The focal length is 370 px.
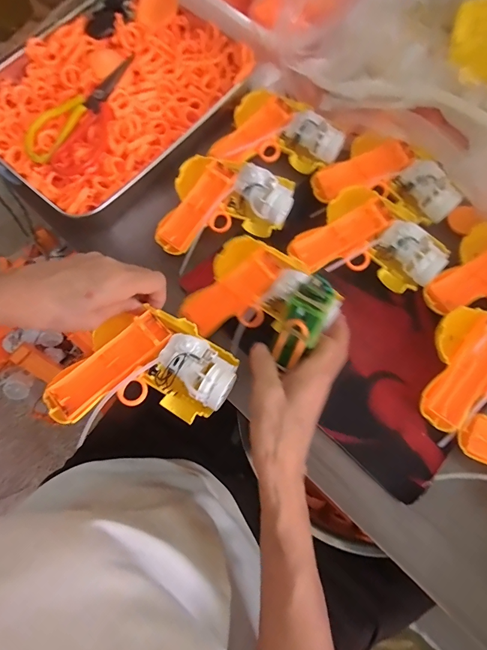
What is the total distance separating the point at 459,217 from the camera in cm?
41.8

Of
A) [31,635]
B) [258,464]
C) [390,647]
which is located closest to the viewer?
[31,635]

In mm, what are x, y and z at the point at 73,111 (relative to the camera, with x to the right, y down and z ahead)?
(-198, -248, 424)

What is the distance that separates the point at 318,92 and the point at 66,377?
42.7cm

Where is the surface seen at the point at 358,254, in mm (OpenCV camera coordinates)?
(122, -75, 394)

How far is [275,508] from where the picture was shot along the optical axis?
0.902 feet

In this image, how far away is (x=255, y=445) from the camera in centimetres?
28.4

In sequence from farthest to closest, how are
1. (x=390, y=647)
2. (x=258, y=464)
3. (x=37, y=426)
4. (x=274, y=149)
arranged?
(x=37, y=426) > (x=390, y=647) > (x=274, y=149) > (x=258, y=464)

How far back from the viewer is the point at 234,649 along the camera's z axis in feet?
1.099

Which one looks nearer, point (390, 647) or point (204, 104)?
point (204, 104)

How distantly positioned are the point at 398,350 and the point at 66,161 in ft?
1.403

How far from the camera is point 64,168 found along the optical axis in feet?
1.373

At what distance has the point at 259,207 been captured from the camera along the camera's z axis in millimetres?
397

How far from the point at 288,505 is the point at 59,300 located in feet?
0.750

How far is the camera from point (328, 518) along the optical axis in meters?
0.543

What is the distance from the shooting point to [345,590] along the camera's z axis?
0.475 metres

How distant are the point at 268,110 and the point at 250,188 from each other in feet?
0.390

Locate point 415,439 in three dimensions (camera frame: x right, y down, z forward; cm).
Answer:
(16.8, 11.2, 36.5)

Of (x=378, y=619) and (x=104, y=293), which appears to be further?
(x=378, y=619)

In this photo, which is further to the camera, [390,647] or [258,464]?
[390,647]

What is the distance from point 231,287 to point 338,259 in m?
0.120

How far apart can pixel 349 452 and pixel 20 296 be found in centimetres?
32.1

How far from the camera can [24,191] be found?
18.36 inches
